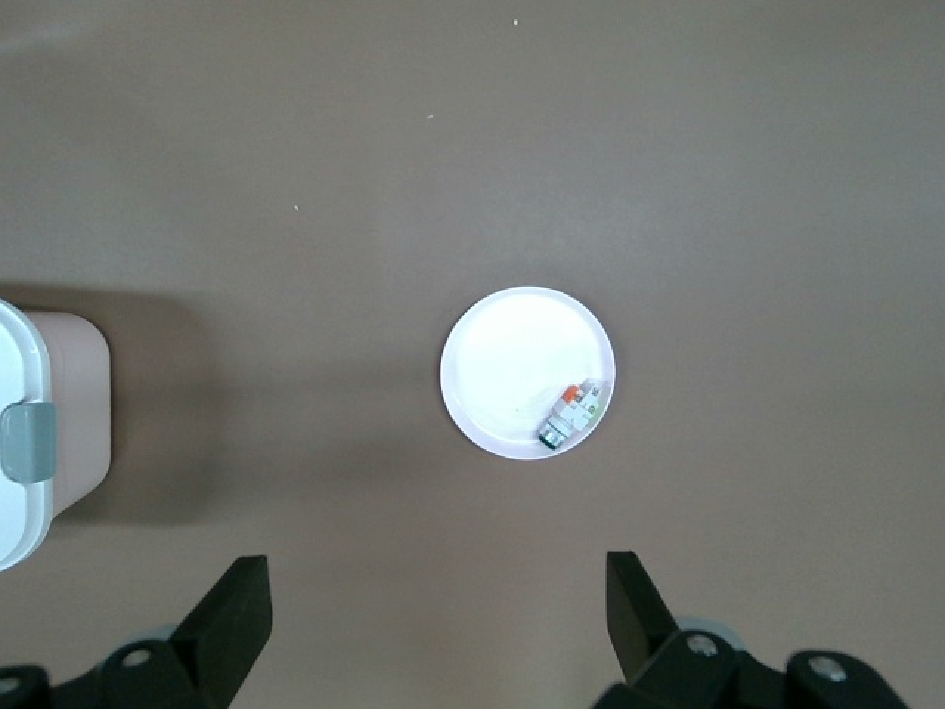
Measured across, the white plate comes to nineteen centimetres.
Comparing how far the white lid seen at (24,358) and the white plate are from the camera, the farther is the white plate.
